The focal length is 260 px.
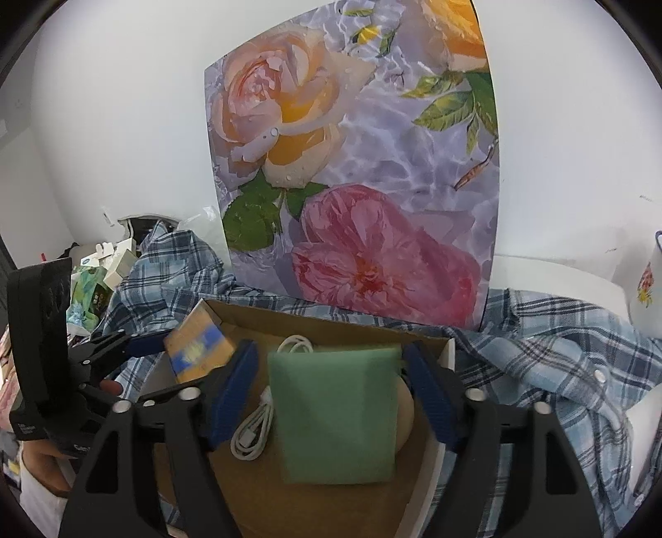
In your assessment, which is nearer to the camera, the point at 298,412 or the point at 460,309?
the point at 298,412

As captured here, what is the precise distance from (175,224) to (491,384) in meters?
0.560

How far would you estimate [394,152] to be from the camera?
0.165m

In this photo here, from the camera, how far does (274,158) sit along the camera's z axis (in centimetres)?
21.8

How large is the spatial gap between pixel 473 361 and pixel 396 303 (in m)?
0.085

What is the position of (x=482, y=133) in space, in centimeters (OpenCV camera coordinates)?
(10.1, -9.5, 12.7)

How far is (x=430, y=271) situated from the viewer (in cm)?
19.1

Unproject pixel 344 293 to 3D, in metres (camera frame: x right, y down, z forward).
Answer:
(0.014, 0.016, 0.244)

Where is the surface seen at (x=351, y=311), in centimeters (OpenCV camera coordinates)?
(2.1, 3.5, 24.8)

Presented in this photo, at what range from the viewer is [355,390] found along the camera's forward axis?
0.448ft

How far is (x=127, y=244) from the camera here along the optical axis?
0.407 m

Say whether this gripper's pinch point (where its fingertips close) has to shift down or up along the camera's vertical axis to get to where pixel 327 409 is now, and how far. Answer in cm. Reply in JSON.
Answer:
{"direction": "down", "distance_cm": 4.3}

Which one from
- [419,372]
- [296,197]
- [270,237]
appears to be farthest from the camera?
[270,237]

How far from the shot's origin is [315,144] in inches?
7.59

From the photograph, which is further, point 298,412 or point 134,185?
point 134,185

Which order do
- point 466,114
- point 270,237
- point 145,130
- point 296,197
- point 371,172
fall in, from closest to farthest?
point 466,114
point 371,172
point 296,197
point 270,237
point 145,130

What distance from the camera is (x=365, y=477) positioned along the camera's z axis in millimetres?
121

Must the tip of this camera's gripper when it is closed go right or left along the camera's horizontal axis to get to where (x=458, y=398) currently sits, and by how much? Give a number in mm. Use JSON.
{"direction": "right", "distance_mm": 42}

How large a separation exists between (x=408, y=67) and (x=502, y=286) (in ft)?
0.756

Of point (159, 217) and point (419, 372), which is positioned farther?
point (159, 217)

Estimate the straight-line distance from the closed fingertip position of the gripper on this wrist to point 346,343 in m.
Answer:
0.074

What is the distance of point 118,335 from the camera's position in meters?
0.170

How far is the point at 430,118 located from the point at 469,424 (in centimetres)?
17.6

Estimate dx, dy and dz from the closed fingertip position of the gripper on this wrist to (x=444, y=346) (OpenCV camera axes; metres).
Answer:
(0.077, 0.012, 0.028)

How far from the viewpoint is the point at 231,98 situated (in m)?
0.210

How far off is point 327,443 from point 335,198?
0.183 meters

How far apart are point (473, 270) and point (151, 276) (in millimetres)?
399
